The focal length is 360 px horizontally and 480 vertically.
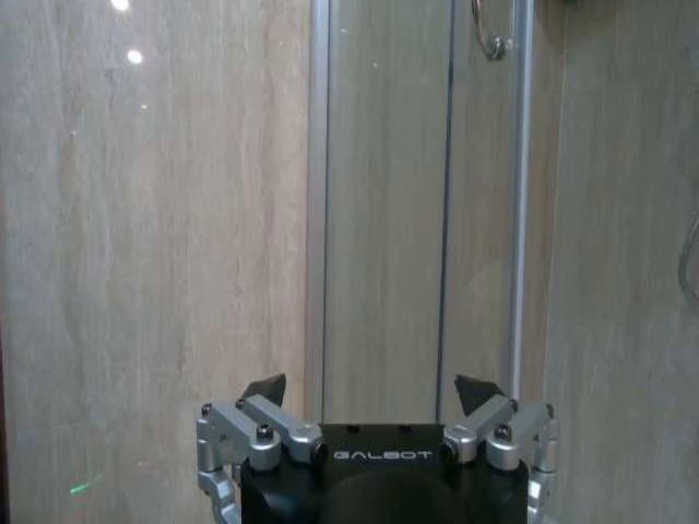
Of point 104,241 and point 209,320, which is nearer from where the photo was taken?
point 104,241

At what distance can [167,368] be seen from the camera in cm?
66.0

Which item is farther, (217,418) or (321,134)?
(321,134)

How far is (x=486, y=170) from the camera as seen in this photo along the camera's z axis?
410mm

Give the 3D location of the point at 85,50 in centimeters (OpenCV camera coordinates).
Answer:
(-42.6, -25.9, 57.3)

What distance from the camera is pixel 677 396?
86.4 cm

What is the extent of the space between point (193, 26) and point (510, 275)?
616 millimetres

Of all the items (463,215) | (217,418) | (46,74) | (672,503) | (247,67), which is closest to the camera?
(217,418)

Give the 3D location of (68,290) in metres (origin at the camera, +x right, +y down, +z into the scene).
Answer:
(-0.465, 0.031, 0.586)

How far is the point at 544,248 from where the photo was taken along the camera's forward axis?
3.709ft

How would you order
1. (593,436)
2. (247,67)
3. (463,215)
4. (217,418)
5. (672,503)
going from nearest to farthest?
(217,418) → (463,215) → (247,67) → (672,503) → (593,436)

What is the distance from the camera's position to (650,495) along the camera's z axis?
2.962 ft

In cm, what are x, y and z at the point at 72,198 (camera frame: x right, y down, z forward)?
(-45.3, -8.3, 58.0)

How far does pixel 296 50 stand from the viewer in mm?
727

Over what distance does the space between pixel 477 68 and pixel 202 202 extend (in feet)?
1.65

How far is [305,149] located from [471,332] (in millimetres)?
470

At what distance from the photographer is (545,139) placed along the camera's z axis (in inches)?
43.53

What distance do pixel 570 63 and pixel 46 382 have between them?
1.43m

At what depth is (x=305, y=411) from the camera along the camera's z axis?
0.74m

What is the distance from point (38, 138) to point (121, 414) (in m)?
0.36

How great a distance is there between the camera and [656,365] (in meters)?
0.90

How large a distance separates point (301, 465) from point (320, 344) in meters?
0.63

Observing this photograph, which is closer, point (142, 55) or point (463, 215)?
point (463, 215)
